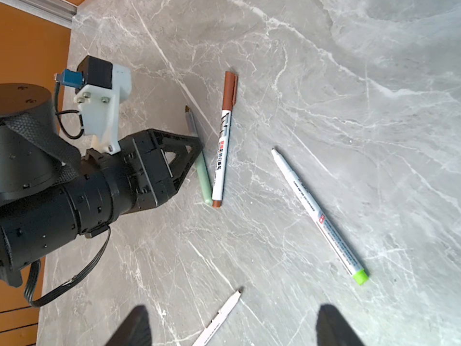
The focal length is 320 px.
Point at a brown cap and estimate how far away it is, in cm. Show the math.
Pixel: (229, 99)
Edges: (228, 109), (231, 71)
Size in the image = √((231 − 228)² + (109 − 71)²) = 38 px
True size ≈ 4.0 cm
Depth = focal length × true size ÷ size in the image = 320 × 4.0 ÷ 38 = 33.7 cm
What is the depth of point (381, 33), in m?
0.265
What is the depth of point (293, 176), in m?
0.292
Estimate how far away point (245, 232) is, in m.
0.328
